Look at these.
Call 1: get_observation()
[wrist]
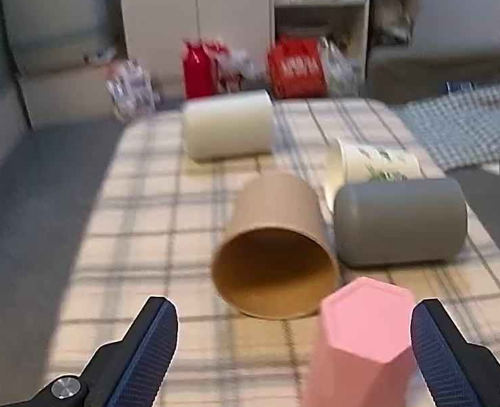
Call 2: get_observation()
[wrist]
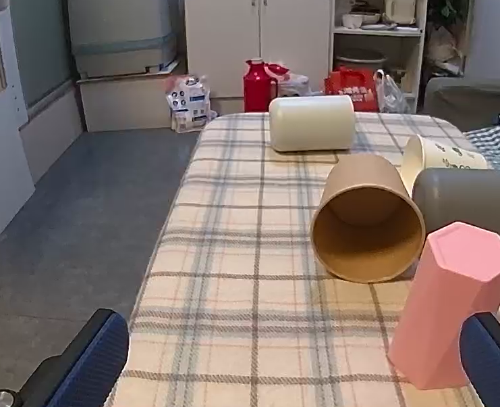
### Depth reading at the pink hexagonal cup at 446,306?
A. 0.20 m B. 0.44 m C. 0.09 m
A. 0.20 m

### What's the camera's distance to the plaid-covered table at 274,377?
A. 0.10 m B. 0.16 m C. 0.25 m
C. 0.25 m

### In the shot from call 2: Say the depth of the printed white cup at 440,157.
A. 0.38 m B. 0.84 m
A. 0.38 m

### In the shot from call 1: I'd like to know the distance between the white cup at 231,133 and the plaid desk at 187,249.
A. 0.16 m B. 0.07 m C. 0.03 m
A. 0.16 m

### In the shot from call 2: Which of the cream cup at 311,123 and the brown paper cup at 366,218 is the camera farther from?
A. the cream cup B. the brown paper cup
A. the cream cup

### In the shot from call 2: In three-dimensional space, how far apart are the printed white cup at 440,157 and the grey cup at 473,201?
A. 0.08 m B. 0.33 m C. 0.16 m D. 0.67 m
A. 0.08 m

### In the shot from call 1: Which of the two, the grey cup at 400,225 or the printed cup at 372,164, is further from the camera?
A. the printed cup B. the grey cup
A. the printed cup

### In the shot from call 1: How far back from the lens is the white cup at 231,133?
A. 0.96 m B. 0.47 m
B. 0.47 m

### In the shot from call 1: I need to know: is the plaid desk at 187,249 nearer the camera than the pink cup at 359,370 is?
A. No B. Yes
A. No

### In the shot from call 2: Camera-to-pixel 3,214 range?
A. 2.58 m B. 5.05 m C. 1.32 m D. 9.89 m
C. 1.32 m

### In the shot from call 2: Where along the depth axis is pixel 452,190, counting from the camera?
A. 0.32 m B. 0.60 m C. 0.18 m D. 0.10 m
A. 0.32 m

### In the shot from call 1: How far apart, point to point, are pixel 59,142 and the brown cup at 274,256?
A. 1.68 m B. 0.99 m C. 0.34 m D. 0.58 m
A. 1.68 m

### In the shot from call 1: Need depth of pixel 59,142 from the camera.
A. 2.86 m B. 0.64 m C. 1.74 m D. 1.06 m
C. 1.74 m

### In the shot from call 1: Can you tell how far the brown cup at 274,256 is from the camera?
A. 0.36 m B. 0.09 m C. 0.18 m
A. 0.36 m

